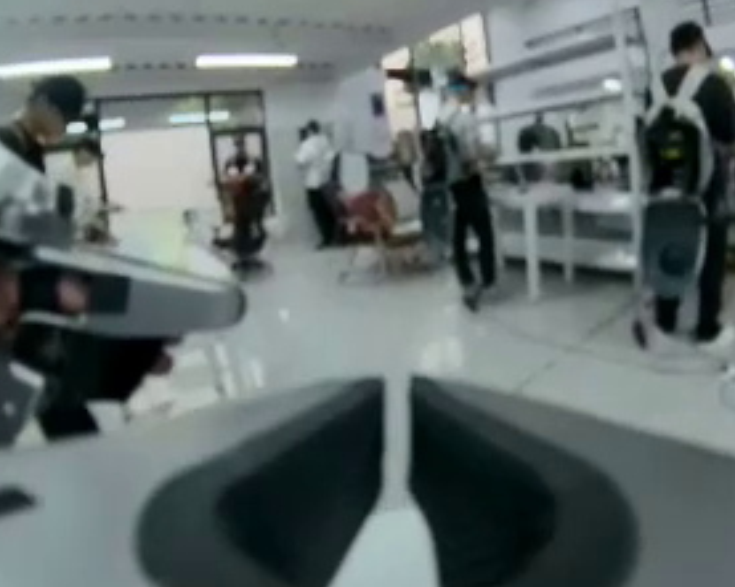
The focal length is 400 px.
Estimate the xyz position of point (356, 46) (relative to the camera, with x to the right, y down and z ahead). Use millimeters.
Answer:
(-176, -3023, 4252)

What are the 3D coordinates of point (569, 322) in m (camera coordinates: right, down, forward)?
(1.243, 0.226, 2.340)

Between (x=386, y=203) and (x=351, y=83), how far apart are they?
2527 mm

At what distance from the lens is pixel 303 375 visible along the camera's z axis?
2.33 metres

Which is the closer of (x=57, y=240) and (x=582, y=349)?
(x=57, y=240)

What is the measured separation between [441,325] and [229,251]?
297.5 cm

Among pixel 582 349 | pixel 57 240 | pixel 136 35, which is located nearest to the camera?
pixel 57 240

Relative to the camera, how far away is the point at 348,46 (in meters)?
4.22

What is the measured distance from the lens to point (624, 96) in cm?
209.5

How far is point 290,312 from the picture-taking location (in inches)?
132.51

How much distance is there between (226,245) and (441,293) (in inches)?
102.11

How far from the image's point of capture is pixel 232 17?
3511 millimetres

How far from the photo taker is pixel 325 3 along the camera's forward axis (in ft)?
11.30

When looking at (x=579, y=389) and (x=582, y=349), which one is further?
(x=582, y=349)

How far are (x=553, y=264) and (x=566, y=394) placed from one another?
1.99 meters

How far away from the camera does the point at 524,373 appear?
1966mm

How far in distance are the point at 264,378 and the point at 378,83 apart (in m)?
4.57

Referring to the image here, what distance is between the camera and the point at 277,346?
9.079 ft

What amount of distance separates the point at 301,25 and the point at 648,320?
4.57 metres

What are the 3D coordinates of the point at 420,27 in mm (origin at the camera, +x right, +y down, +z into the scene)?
(606, -3111, 3938)

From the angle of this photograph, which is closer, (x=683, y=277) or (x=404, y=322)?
(x=683, y=277)

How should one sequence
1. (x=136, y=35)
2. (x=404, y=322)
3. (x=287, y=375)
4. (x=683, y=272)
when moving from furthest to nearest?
(x=136, y=35)
(x=404, y=322)
(x=287, y=375)
(x=683, y=272)

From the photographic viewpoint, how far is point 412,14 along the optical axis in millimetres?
3968
